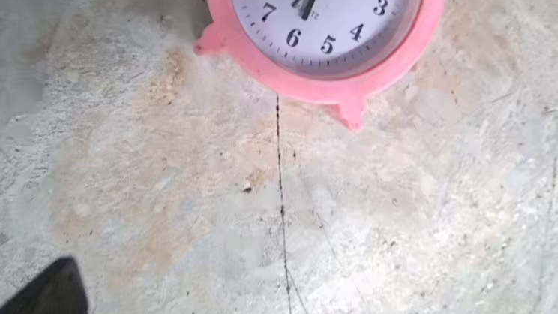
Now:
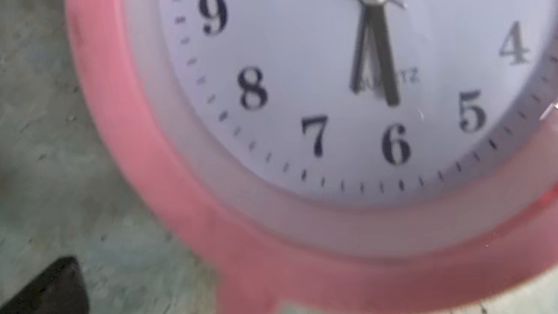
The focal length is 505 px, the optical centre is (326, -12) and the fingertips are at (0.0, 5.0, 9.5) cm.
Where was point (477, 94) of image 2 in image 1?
[334, 40]
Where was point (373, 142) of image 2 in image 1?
[286, 30]
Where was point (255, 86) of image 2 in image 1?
out of view
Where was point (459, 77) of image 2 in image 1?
[331, 29]
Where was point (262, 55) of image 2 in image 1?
out of view
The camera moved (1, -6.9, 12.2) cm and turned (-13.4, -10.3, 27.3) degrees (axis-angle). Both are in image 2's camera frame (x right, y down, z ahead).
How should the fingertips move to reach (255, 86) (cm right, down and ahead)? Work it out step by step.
In image 1: out of view, so can't triangulate
Depth by eye ≈ 9.2 cm
Right of the camera = (x - centre x) × depth / focal length = (255 - 326) × 9.2 / 505 = -1.3 cm
Down from the camera = (y - centre y) × depth / focal length = (86 - (-12)) × 9.2 / 505 = 1.8 cm
From the fingertips = (right, down, depth) - fingertips = (-1.3, 1.8, 9.2) - (0.0, 5.0, 9.5) = (-1.3, -3.2, -0.3) cm
Would the fingertips close on that exact spot? no
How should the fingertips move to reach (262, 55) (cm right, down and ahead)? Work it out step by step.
In image 1: out of view, so can't triangulate
Depth by eye ≈ 9.1 cm
Right of the camera = (x - centre x) × depth / focal length = (262 - 326) × 9.1 / 505 = -1.2 cm
Down from the camera = (y - centre y) × depth / focal length = (55 - (-12)) × 9.1 / 505 = 1.2 cm
From the fingertips = (right, down, depth) - fingertips = (-1.2, 1.2, 9.1) - (0.0, 5.0, 9.5) = (-1.2, -3.8, -0.4) cm
Would the fingertips close on that exact spot? no
